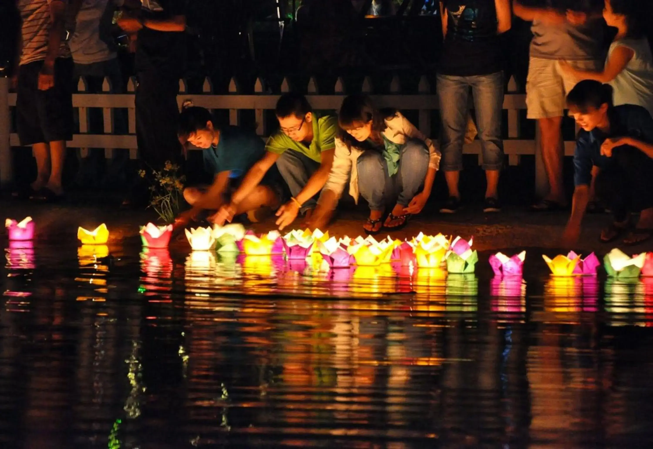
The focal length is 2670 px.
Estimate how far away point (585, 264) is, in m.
17.08
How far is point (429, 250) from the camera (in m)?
17.73
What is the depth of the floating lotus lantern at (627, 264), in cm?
1665.6
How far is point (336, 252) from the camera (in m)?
17.94
